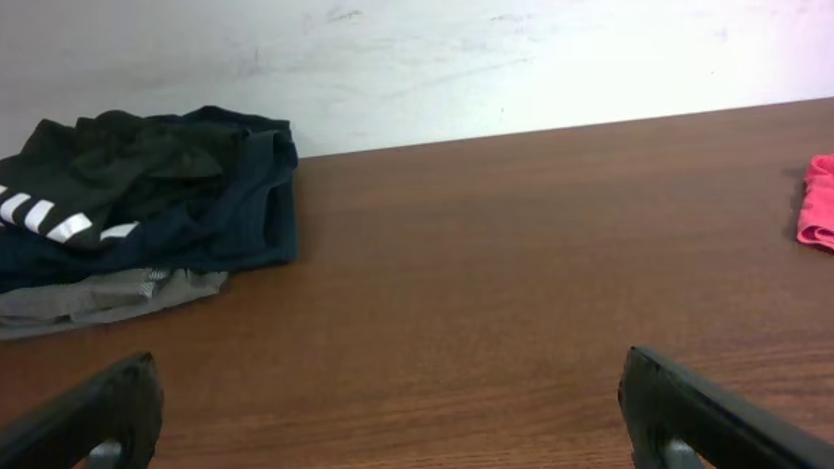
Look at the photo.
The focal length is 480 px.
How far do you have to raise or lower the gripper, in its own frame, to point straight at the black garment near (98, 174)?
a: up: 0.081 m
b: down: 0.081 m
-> b
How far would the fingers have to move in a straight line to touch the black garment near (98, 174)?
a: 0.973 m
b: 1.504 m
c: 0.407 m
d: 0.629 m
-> c
